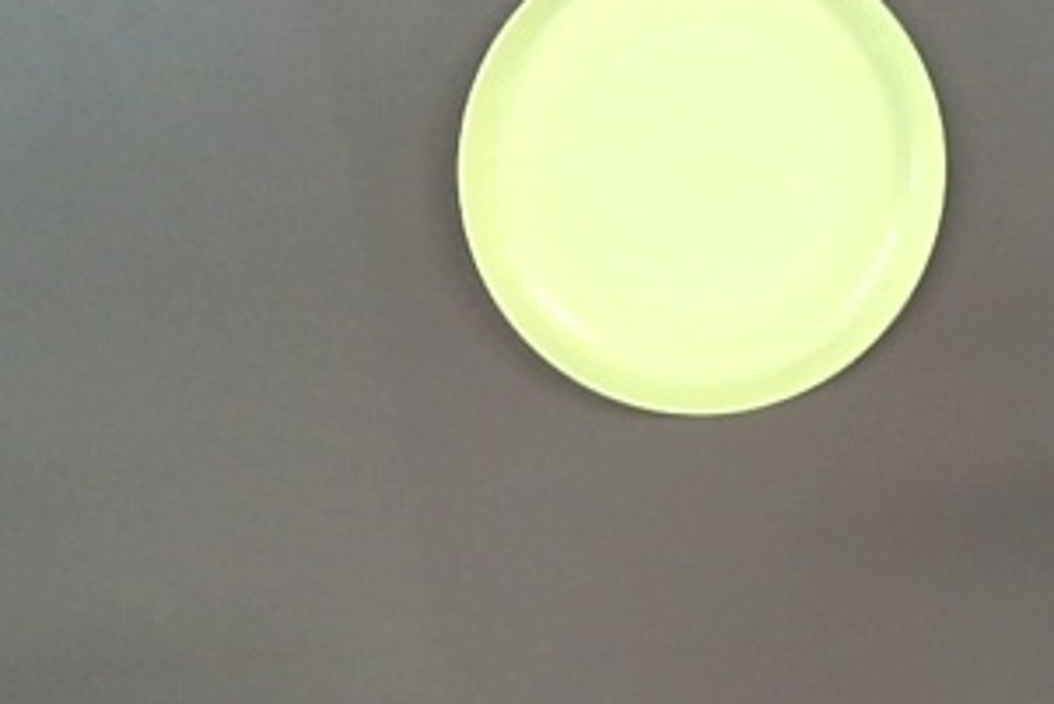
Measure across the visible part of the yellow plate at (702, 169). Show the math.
Actual span ≈ 18.6 cm
Opposite edges: (456, 169), (947, 169)
Apparent span = 947 − 456 = 491 px
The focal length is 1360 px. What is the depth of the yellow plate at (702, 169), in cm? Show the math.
Distance from the camera = focal length × actual span ÷ apparent span = 1360 × 18.6 ÷ 491 = 51.5 cm
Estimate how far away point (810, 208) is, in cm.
52.8
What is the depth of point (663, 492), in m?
0.56
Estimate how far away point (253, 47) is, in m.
0.51
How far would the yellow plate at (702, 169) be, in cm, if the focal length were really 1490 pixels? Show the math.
Distance from the camera = focal length × actual span ÷ apparent span = 1490 × 18.6 ÷ 491 = 56.4 cm
